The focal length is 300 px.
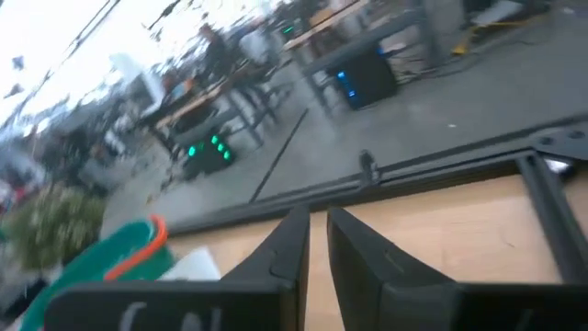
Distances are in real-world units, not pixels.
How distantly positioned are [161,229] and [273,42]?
328.3 centimetres

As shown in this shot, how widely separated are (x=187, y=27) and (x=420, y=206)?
12.299ft

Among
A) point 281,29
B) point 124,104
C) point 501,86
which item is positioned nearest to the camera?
point 501,86

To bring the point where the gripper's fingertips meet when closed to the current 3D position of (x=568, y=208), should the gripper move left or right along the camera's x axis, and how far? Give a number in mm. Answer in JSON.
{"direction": "right", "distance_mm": 204}

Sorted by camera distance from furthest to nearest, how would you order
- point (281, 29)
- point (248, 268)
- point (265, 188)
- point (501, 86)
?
point (281, 29) → point (265, 188) → point (501, 86) → point (248, 268)

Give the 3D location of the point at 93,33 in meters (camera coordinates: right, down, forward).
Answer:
(-2.354, -1.540, 3.456)

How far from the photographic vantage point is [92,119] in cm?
392.9

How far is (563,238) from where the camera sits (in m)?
0.22

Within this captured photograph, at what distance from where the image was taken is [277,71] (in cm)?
349.8

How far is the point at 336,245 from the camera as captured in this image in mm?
95

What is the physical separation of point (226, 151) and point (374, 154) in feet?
7.07

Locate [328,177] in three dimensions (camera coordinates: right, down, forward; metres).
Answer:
(0.271, 0.103, 2.278)

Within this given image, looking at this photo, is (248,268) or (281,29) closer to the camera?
(248,268)

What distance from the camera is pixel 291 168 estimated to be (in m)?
2.76

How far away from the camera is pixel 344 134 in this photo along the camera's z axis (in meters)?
2.74

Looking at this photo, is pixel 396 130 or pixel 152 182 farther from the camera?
pixel 152 182

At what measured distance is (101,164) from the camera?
422.4cm

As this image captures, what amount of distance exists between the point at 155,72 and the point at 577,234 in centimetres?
411.6

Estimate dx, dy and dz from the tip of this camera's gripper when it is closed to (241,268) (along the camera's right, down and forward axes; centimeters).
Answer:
(-2.1, 0.2, -5.1)

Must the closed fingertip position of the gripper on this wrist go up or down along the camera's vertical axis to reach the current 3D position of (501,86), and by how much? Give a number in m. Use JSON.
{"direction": "up", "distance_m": 0.549}

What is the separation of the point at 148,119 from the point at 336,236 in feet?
14.23

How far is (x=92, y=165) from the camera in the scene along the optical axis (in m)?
4.24

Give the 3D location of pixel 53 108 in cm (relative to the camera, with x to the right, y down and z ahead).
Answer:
(-313.2, -73.7, 383.8)

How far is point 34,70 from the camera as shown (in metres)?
3.63

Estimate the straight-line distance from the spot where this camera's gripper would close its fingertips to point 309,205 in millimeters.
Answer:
332

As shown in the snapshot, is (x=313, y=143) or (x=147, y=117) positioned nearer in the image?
(x=313, y=143)

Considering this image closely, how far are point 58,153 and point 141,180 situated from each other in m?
1.17
